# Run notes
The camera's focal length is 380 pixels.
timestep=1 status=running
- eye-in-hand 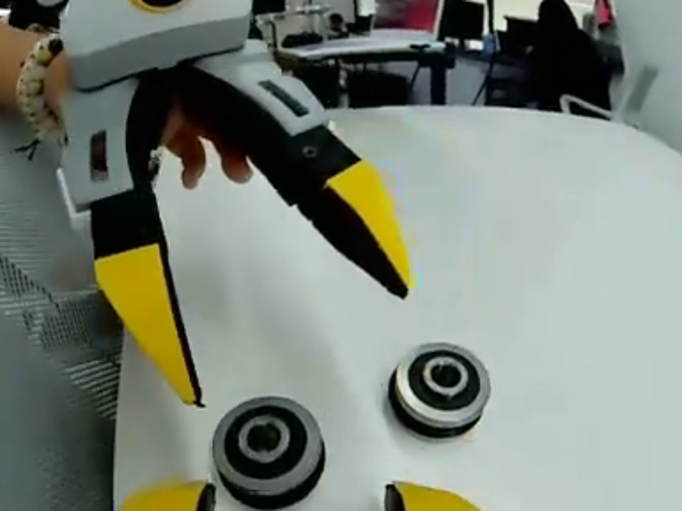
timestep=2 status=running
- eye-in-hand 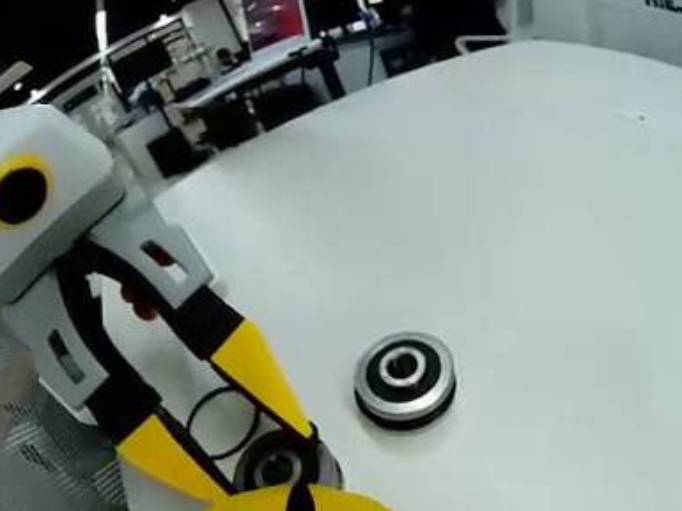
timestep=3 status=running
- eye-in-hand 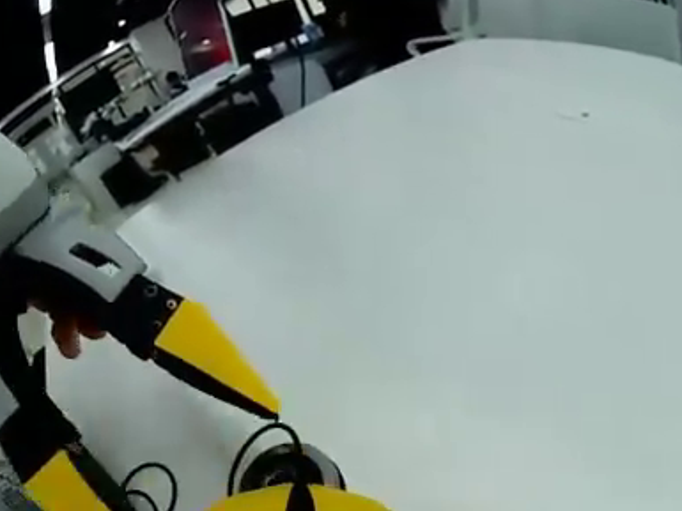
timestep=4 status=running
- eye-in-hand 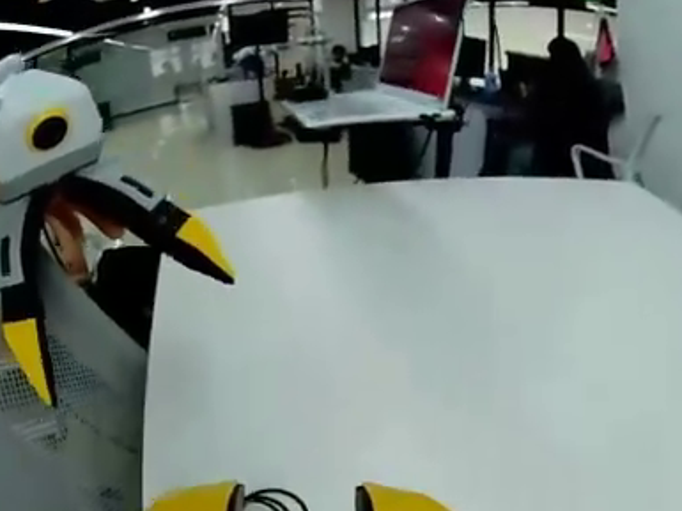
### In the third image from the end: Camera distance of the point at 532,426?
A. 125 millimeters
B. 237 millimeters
A.

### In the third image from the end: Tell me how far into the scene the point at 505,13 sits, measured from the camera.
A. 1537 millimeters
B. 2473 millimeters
A.

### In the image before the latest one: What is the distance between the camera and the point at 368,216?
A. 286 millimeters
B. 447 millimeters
A.

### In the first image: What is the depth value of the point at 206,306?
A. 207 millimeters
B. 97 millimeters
A.

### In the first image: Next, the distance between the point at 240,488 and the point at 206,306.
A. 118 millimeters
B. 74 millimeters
A.

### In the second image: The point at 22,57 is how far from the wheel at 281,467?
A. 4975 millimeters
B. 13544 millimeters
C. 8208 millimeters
A.

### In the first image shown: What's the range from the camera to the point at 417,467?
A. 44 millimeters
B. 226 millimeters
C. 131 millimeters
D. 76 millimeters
C.

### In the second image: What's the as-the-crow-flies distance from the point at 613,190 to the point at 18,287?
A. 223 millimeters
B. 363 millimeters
B.

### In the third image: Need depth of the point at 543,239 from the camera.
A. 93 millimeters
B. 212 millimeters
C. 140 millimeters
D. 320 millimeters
B.

